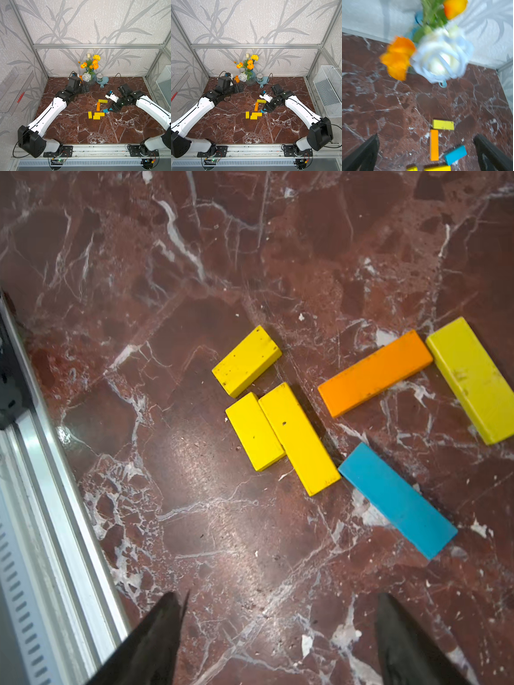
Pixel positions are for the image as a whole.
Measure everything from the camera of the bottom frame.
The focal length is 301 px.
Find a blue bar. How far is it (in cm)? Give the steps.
Position in the image: (396, 502)
Opposite edges: (383, 515), (411, 486)
Size in pixels = sqrt((411 - 383)^2 + (515 - 486)^2) = 40 px
True size: about 2.9 cm
Depth = focal length * true size / size in pixels = 301 * 2.9 / 40 = 21.8 cm
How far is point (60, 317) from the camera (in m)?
0.360
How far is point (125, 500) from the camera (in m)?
0.309
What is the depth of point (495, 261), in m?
0.242
